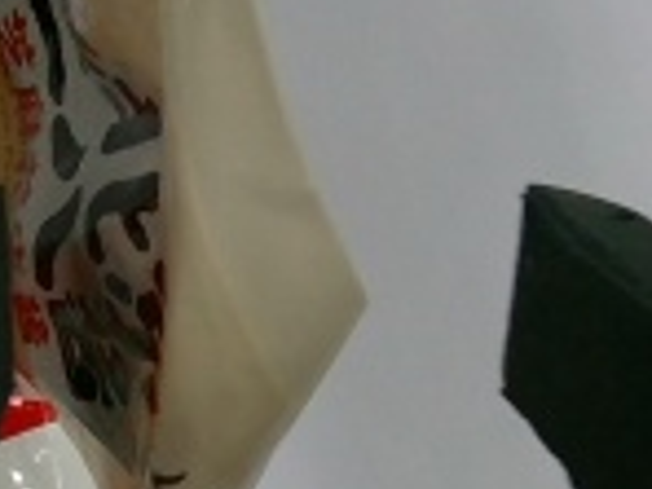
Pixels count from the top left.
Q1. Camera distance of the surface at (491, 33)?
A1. 32 centimetres

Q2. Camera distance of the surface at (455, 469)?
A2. 29 centimetres

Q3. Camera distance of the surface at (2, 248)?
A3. 9 centimetres

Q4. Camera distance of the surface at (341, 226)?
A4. 29 centimetres

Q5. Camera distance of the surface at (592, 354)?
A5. 9 centimetres

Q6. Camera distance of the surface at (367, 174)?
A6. 29 centimetres

